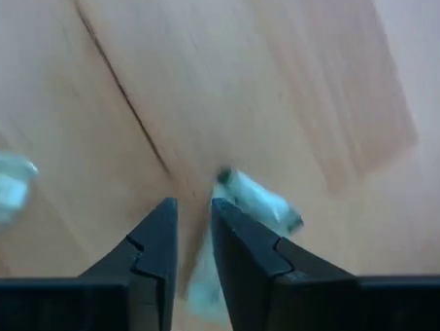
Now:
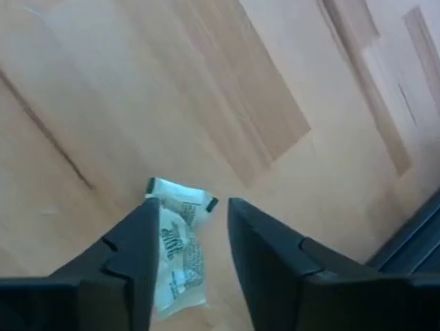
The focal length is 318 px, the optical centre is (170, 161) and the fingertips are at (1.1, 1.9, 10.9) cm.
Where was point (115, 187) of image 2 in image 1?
[194, 176]
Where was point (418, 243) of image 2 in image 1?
out of view
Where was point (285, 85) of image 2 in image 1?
[398, 82]
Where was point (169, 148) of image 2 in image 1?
[256, 139]
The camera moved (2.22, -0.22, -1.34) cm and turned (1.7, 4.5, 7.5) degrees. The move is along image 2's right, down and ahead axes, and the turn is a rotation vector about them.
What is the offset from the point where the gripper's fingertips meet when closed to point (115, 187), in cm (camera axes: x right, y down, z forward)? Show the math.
Same point in image 1: (194, 176)
Lens distortion: small
With the camera's turn undone = (194, 176) rotated by (-1.7, -4.5, -7.5) degrees = (171, 184)
Disparity in x = 171 − 115 = 56 px
Pixels from centre = 171 − 170 = 1 px
Depth = (focal length × move right − pixels from centre × move ahead) ÷ disparity = (318 × 2.22 − 1 × (-1.34)) ÷ 56 = (705.96 − (-1.34)) ÷ 56 = 707.3 ÷ 56 = 12.6 cm
Right of the camera = (x − centre x) × depth ÷ focal length = (115 − 170) × 12.6 ÷ 318 = -2.2 cm
Down from the camera = (y − centre y) × depth ÷ focal length = (187 − 161) × 12.6 ÷ 318 = 1.0 cm
From the fingertips = (right, down, depth) − fingertips = (-2.2, 1.0, 12.6) − (1.1, 1.9, 10.9) = (-3.3, -0.9, 1.7) cm
Between the fingers? no
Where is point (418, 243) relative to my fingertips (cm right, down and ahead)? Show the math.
Same point in image 1: out of view, so can't triangulate
Estimated depth ≈ 16.0 cm
Right of the camera = (x − centre x) × depth ÷ focal length = (418 − 170) × 16.0 ÷ 318 = 12.5 cm
Down from the camera = (y − centre y) × depth ÷ focal length = (243 − 161) × 16.0 ÷ 318 = 4.1 cm
From the fingertips = (right, down, depth) − fingertips = (12.5, 4.1, 16.0) − (1.1, 1.9, 10.9) = (11.4, 2.2, 5.1) cm
Between the fingers? no
